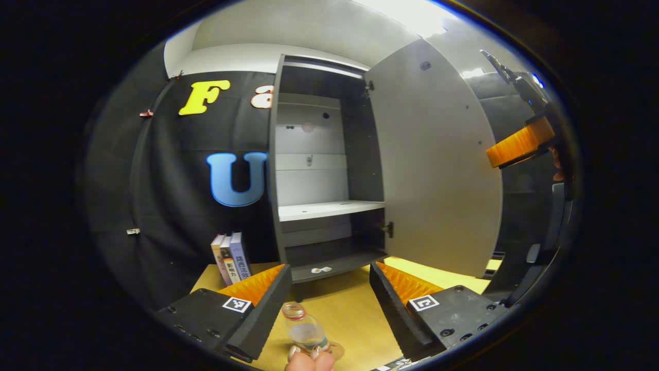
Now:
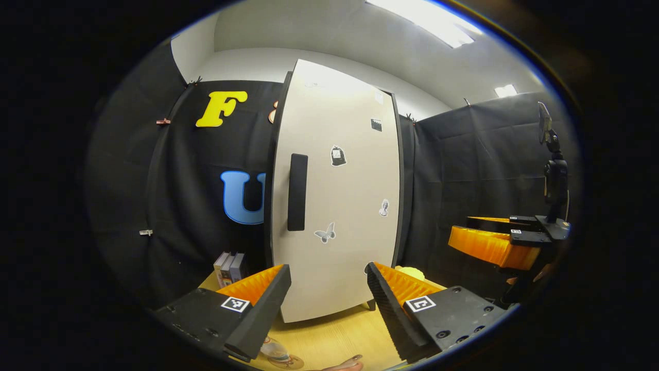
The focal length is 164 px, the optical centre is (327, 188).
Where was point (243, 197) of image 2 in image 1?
[231, 178]
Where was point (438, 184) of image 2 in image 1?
hidden
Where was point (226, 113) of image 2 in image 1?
[210, 100]
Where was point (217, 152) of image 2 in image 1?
[201, 137]
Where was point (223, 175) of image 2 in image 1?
[209, 158]
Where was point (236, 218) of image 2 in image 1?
[225, 201]
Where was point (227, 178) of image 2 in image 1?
[213, 160]
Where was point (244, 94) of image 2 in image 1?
[226, 82]
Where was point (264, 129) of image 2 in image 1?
[248, 112]
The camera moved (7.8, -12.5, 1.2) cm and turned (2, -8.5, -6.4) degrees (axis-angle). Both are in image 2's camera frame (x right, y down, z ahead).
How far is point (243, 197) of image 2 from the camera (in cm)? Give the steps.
Match in image 1: (231, 178)
Lens distortion: too large to triangulate
Depth by eye ≈ 77.7 cm
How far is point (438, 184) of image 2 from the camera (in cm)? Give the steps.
Match in image 1: hidden, so can't triangulate
Depth by eye ≈ 105.0 cm
